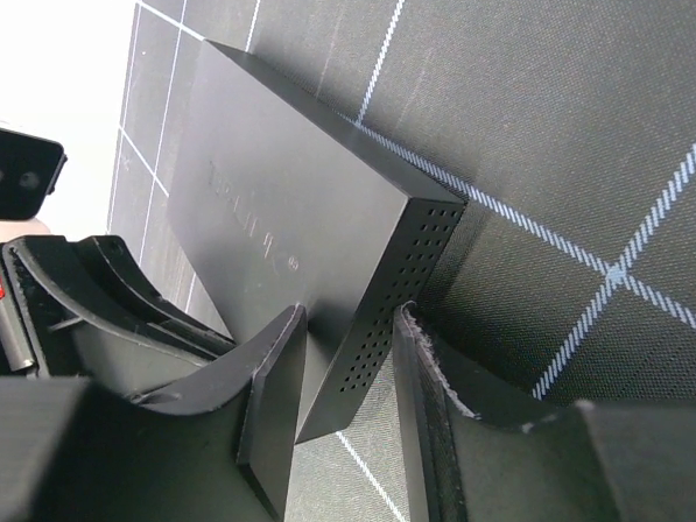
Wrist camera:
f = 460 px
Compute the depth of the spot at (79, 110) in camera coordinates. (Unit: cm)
Around 43.9 cm.
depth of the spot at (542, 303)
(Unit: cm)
11.5 cm from the camera.
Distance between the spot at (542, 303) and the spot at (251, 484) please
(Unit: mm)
About 81 mm, straight-line.
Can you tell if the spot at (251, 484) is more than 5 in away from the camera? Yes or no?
No
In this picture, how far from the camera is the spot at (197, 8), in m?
I'd estimate 0.283 m.
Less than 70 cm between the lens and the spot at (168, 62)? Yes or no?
Yes
